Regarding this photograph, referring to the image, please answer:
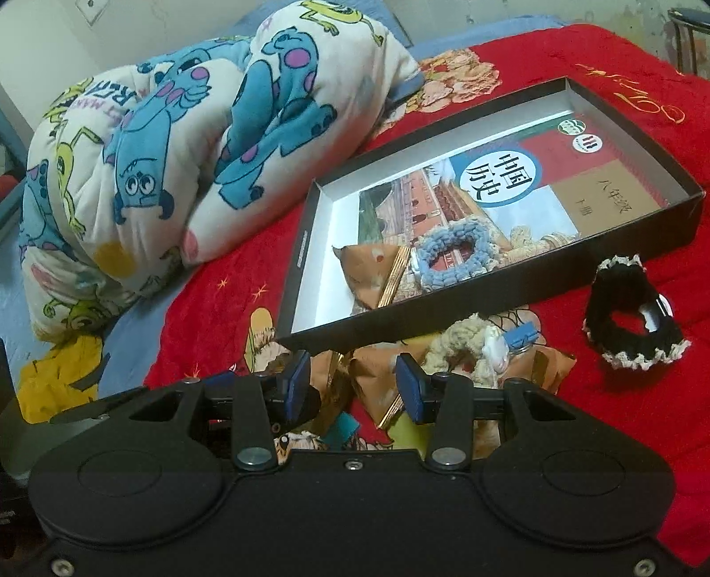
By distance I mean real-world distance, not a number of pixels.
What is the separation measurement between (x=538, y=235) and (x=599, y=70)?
313mm

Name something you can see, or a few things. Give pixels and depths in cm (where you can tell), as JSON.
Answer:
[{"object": "blue binder clip", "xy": [524, 334], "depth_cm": 16.3}, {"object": "black-and-white scrunchie", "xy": [630, 327]}, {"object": "teal binder clip", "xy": [339, 428], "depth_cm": 20.1}, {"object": "shallow black box", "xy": [510, 289], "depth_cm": 17.2}, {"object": "blue crochet scrunchie", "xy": [452, 253], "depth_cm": 23.6}, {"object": "history textbook", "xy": [510, 187], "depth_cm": 24.1}]

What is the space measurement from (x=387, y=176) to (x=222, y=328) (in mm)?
246

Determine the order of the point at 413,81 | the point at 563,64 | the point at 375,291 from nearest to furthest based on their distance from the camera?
the point at 375,291, the point at 563,64, the point at 413,81

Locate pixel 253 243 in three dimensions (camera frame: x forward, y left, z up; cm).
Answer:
(43.4, 13.5, 4.7)

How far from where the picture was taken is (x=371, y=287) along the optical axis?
238 millimetres

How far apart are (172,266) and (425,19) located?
1.002 meters

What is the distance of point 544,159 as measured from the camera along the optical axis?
0.775ft

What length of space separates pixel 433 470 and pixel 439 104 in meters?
0.459

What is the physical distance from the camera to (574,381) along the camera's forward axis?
0.461ft

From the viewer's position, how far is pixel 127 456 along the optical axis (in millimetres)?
46

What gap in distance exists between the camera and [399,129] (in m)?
0.422

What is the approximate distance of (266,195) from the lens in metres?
0.411

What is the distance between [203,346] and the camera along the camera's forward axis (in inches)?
13.30

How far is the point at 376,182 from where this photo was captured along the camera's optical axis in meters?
0.350

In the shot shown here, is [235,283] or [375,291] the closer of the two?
[375,291]

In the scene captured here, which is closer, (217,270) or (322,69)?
(322,69)

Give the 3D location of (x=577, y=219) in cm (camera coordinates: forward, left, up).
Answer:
(18.8, -15.5, 4.1)
